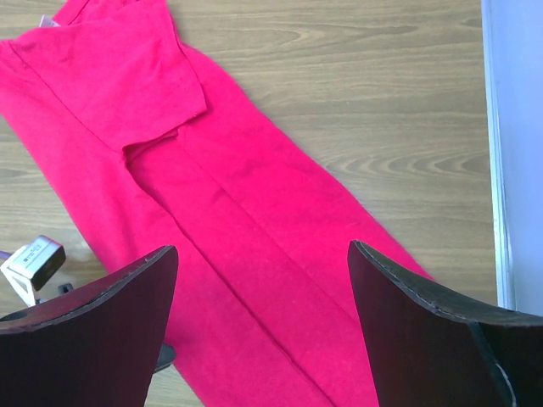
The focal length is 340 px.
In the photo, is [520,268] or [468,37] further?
[468,37]

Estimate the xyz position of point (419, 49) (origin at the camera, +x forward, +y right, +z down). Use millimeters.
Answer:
(379, 167, -179)

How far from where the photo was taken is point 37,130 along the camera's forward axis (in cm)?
39.9

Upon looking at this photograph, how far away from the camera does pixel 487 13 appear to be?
0.38 meters

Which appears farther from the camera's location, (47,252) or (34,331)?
(47,252)

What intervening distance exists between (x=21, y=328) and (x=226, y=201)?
310mm

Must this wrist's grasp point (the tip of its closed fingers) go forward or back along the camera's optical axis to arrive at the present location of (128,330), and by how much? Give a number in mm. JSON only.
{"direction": "back", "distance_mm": 50}

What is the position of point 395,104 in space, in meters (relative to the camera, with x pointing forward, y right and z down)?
(0.372, 0.137, -0.113)

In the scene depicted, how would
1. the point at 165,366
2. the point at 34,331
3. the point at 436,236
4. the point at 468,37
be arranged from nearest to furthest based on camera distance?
1. the point at 34,331
2. the point at 165,366
3. the point at 436,236
4. the point at 468,37

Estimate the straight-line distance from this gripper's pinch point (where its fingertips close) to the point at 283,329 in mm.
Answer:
225

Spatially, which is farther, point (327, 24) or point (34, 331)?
point (327, 24)

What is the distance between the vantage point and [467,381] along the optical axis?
0.199 feet

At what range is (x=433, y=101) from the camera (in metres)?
0.37

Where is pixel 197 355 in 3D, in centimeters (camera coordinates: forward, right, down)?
(35.0, -8.0, 15.7)

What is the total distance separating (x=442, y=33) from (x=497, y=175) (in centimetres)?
17.3

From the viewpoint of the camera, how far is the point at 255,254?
359 millimetres

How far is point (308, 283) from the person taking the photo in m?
0.35

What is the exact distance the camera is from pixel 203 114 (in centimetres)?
38.7

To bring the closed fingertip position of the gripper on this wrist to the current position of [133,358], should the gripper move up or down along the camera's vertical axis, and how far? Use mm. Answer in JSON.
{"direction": "down", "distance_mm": 28}

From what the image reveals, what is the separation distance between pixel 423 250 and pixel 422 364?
296 millimetres

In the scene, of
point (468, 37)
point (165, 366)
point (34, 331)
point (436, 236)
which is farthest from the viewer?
point (468, 37)

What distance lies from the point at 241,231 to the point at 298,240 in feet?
0.20

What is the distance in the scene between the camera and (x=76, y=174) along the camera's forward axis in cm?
39.0

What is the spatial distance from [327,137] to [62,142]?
0.31 metres

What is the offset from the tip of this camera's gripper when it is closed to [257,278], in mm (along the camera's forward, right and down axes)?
(205, -11, 57)

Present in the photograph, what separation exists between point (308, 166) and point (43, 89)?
1.104 ft

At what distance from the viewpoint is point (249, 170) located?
14.69 inches
